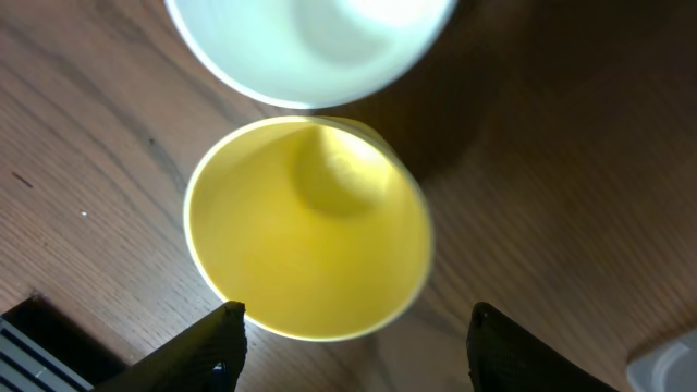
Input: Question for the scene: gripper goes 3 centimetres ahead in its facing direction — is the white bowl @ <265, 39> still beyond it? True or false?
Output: true
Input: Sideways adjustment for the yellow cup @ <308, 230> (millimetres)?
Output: left 20 millimetres
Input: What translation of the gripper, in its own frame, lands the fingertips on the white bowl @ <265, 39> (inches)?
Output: left 1.2 inches, up 2.6 inches and forward 2.7 inches
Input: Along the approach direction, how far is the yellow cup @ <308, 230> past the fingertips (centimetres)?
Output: 7.9 centimetres
